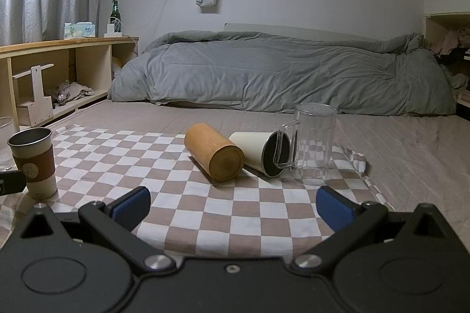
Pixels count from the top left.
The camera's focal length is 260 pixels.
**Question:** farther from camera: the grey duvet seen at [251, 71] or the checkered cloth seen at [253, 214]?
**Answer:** That would be the grey duvet.

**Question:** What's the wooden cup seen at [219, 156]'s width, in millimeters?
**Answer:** The wooden cup seen at [219, 156]: about 64 mm.

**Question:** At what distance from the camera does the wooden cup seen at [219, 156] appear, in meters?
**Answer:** I'd estimate 0.418 m.

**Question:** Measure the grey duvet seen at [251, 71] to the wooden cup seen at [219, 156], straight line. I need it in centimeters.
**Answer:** About 84.3 cm.

